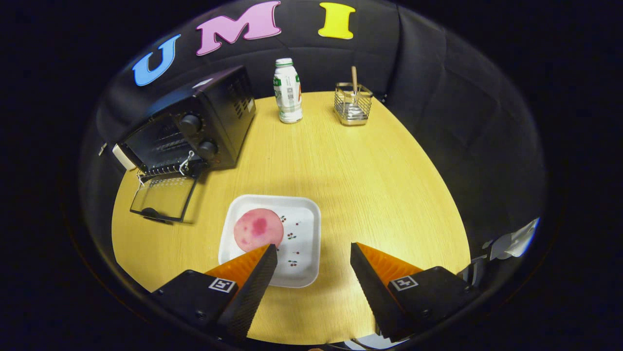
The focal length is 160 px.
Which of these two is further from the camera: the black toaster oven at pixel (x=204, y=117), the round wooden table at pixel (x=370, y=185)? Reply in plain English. Farther: the round wooden table
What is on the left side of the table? A black toaster oven
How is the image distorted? Wide fisheye distortion with dark edges
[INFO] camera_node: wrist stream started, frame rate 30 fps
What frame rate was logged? The logged frame rate was 30 fps.
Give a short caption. A robot gripper reaches over a table set with food and kitchen items.
